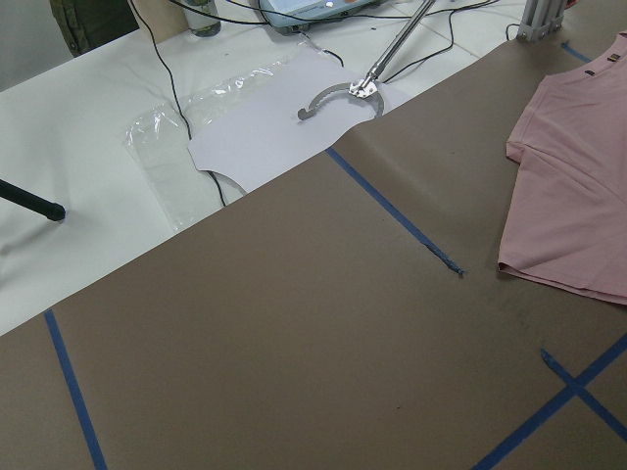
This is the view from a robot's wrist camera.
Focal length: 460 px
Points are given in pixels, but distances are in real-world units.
* **Euclidean distance the point at (21,85) to the point at (406,17):** 32.8 inches
* **Euclidean distance the point at (81,327) to the point at (125,390):** 3.9 inches
* **Euclidean distance the point at (222,228) to the point at (456,68):** 22.2 inches
* **range to the point at (21,85):** 38.3 inches
